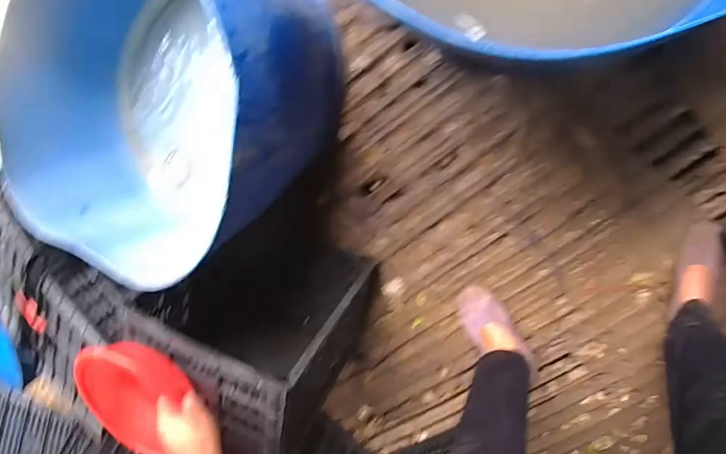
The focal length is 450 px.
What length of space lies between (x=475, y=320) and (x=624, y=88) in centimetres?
54.2

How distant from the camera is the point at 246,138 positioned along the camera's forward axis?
1.710 ft

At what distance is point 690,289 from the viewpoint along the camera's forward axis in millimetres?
680

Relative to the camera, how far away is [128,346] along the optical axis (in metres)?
0.56

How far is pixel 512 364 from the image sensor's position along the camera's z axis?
75.5cm

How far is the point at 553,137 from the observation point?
2.499 ft

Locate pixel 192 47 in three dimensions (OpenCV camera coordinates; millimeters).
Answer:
(-386, -394, 882)

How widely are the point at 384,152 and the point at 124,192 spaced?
1.923 feet

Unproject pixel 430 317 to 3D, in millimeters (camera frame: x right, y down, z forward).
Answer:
(143, 194, 940)

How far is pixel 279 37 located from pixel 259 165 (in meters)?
0.18

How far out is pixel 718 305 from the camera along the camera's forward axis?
0.69 meters

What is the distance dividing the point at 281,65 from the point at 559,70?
467 millimetres

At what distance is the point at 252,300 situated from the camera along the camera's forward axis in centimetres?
101.4

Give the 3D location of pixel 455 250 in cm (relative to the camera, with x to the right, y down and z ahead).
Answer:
(18.5, 4.6, 89.2)

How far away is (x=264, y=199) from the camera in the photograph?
2.108 ft

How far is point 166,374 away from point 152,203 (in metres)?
0.47

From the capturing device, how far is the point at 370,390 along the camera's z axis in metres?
1.06
